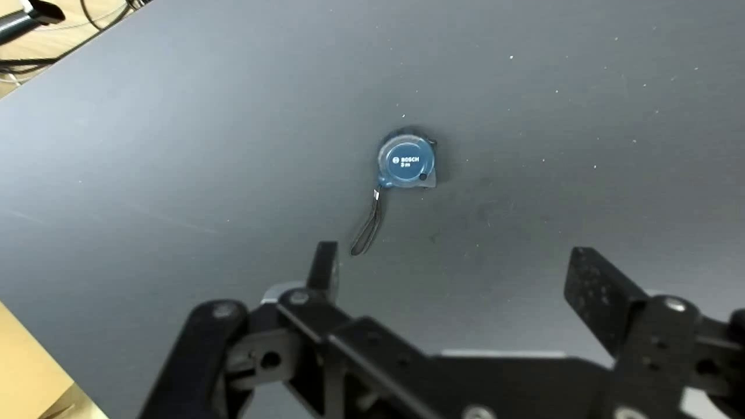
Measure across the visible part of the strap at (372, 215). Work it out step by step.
Physical size ≈ 8.1 cm
Edges: (357, 255), (381, 194)
Apparent size = √((381 - 357)² + (255 - 194)²) = 66 px
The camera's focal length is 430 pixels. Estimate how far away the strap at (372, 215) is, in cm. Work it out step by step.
Distance = focal length × physical size / apparent size = 430 × 8.1 / 66 = 52.8 cm
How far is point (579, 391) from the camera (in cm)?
8.6
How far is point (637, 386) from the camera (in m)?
0.077
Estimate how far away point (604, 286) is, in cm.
13.5
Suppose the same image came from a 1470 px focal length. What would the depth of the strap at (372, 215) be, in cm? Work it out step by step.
Distance = focal length × physical size / apparent size = 1470 × 8.1 / 66 = 180.4 cm
